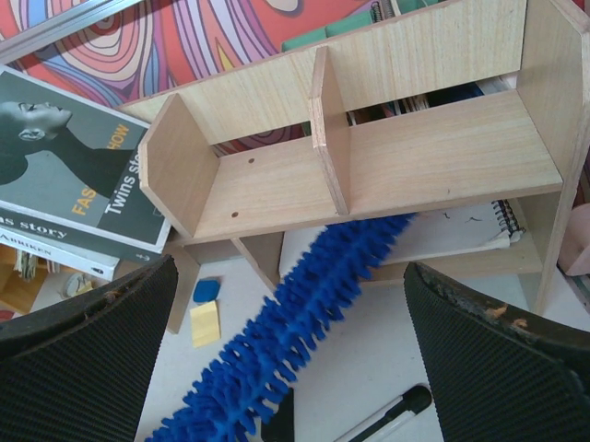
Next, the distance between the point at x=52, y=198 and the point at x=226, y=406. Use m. Approximately 0.266 meters.
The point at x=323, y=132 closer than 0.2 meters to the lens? No.
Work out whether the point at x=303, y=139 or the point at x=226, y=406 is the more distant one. The point at x=303, y=139.
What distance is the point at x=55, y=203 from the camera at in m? Approximately 0.364 meters.
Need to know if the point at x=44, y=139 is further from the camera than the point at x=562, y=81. Yes.
